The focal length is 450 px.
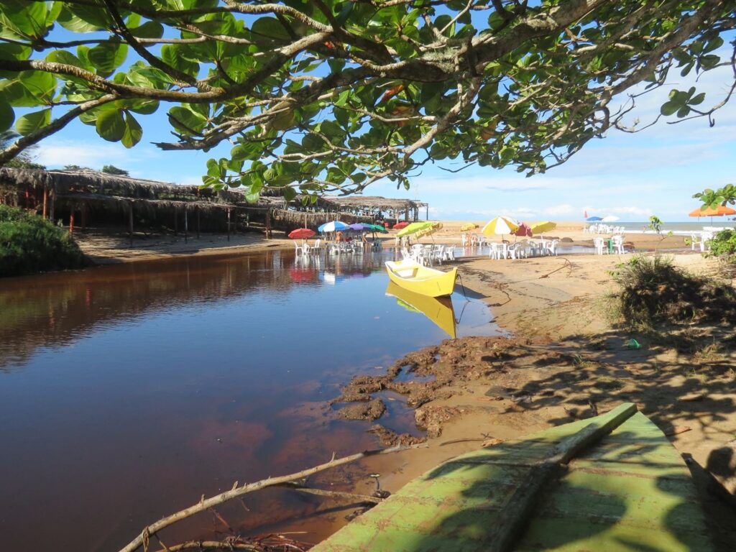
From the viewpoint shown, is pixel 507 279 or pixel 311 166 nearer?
pixel 311 166

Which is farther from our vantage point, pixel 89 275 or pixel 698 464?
pixel 89 275

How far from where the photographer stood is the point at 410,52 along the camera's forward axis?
230 centimetres

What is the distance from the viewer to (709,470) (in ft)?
9.08

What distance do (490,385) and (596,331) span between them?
11.0 ft

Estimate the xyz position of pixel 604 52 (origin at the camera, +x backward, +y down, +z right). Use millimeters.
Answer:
(-3320, -1654, 1749)

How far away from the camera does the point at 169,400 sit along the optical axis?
19.5 ft

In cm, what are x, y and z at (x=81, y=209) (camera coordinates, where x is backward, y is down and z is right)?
(-2416, -357, -1539)

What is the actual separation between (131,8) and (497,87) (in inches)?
87.8

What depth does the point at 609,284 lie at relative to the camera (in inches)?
473

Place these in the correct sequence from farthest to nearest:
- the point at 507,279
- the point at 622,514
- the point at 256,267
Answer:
the point at 256,267, the point at 507,279, the point at 622,514

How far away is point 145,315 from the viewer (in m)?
11.2

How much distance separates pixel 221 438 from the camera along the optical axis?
191 inches

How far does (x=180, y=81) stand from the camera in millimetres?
1675

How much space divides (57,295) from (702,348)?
15.6 metres

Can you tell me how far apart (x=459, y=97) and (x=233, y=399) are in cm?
480

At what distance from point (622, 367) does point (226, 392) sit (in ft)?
17.3

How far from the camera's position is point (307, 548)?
3.07 metres

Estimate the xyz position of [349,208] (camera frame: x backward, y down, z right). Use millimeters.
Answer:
(-47188, -7054, -1924)

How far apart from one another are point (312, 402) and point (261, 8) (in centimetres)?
496

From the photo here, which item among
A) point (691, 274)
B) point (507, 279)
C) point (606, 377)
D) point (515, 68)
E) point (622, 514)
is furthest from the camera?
point (507, 279)

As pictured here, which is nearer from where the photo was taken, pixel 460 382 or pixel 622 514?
pixel 622 514

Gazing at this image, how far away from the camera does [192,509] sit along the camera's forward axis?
2.57 meters
